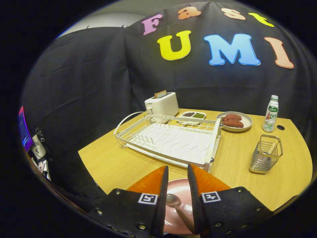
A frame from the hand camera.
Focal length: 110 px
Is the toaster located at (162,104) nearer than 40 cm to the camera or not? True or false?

False

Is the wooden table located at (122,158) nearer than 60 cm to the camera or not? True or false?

True

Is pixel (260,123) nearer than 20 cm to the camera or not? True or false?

False

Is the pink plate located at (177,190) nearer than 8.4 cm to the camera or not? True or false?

False

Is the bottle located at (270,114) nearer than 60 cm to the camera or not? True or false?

True

